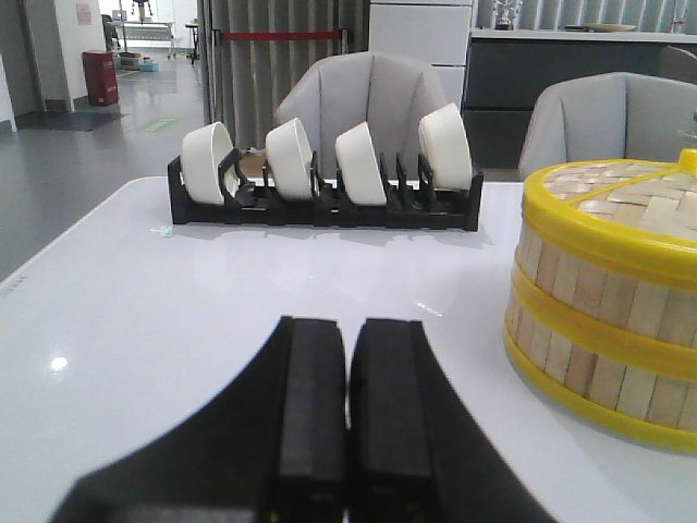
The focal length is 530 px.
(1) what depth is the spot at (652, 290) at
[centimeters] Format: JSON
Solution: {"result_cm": 32.4}
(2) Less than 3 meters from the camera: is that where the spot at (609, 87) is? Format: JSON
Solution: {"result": true}
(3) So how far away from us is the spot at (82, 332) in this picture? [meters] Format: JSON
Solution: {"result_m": 0.465}
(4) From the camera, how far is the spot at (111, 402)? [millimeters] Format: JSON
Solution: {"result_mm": 383}
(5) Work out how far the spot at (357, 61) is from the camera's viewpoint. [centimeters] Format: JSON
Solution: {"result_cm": 151.7}
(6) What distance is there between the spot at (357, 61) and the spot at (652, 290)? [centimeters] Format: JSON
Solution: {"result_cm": 131.5}
